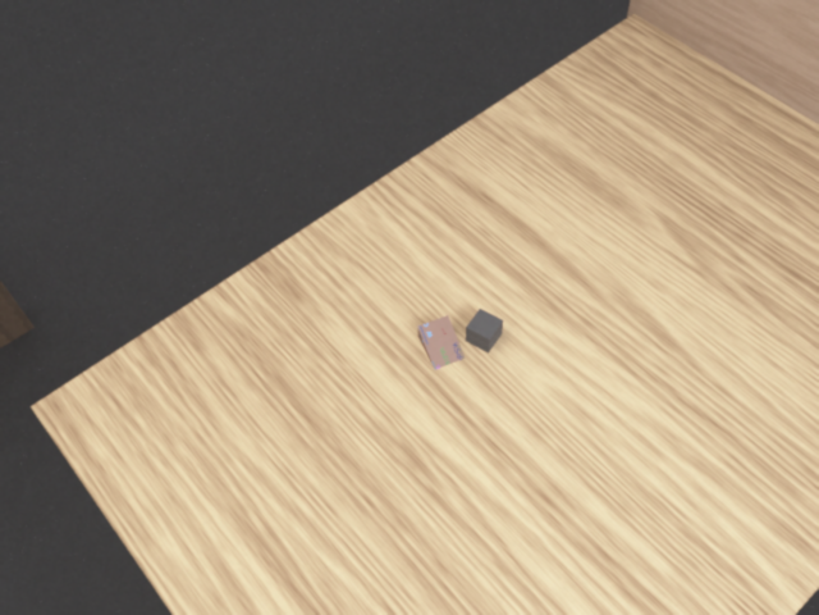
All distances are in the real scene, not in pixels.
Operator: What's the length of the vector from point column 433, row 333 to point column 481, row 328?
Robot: 6 cm.
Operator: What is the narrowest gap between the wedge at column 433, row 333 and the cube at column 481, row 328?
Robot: 1 cm.
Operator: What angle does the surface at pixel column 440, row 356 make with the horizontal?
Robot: 25°.
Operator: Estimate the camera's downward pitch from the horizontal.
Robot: 56°.
